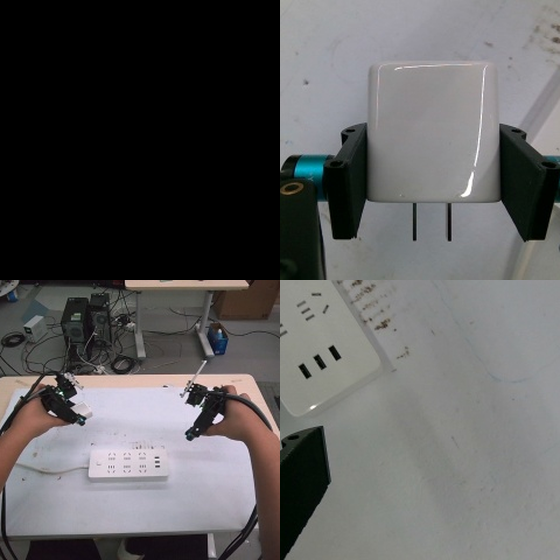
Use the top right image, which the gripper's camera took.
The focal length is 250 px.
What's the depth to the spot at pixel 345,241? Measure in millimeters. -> 210 mm.
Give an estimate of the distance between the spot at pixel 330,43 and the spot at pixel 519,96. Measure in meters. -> 0.183 m.
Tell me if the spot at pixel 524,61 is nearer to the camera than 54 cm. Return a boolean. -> True
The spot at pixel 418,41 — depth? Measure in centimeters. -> 23.8 cm.
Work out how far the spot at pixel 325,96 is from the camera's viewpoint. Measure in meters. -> 0.232 m.
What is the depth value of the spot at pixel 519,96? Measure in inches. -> 8.9 in.
